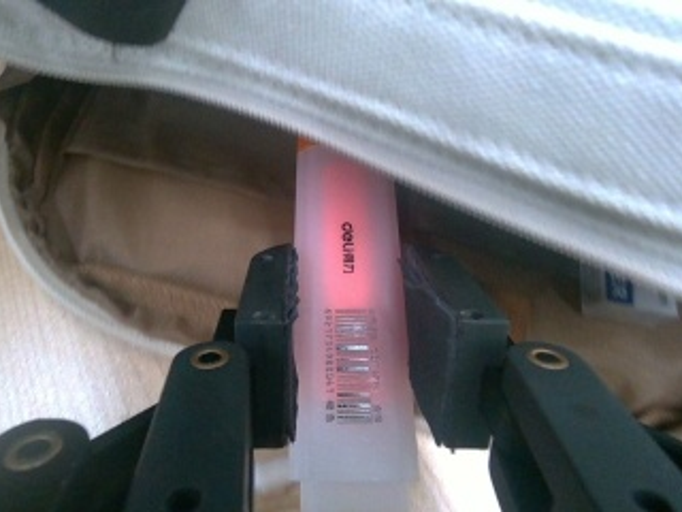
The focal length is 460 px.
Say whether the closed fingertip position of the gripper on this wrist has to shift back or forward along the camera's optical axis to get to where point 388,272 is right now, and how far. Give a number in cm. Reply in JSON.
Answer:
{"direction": "back", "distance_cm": 2.7}

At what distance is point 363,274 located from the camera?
85 mm

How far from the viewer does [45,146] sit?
130 mm

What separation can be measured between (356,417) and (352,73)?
0.056 metres

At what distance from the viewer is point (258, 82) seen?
0.077 meters

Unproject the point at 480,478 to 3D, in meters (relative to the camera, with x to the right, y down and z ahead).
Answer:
(0.035, 0.056, 0.119)

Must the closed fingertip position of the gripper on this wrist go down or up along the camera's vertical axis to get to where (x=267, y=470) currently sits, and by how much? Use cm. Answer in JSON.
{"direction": "down", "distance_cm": 3.9}

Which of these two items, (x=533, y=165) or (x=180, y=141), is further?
(x=180, y=141)

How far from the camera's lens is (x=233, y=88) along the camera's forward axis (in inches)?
3.14

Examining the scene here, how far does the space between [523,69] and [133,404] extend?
0.121 meters

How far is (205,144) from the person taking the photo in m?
0.138

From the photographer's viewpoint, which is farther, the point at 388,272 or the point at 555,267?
the point at 555,267

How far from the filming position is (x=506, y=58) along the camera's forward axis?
6.4 centimetres

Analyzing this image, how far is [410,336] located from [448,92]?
40 mm

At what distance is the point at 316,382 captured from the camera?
3.21 inches

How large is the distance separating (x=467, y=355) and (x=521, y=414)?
0.036 ft

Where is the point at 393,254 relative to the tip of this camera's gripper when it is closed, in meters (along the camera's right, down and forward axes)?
(0.009, -0.007, -0.025)

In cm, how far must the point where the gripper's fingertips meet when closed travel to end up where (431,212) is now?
3.0

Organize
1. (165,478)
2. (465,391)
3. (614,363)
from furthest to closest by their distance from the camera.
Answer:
(614,363), (465,391), (165,478)

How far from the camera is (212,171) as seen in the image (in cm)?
13.7

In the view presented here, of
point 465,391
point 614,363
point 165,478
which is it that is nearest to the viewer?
point 165,478

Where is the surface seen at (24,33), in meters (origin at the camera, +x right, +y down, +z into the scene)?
(-0.060, -0.042, 0.083)

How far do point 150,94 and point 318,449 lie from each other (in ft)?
0.393

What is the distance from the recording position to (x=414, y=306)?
0.081m

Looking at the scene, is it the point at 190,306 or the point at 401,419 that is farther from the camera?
the point at 190,306

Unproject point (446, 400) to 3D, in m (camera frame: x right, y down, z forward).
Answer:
(0.016, 0.022, 0.072)
